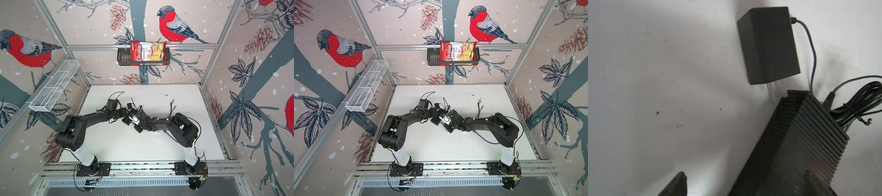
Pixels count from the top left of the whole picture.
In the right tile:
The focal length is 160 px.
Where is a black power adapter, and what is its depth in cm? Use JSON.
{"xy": [768, 44], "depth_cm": 11.2}
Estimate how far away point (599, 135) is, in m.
0.09
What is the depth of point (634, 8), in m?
0.10
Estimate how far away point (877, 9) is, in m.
0.23
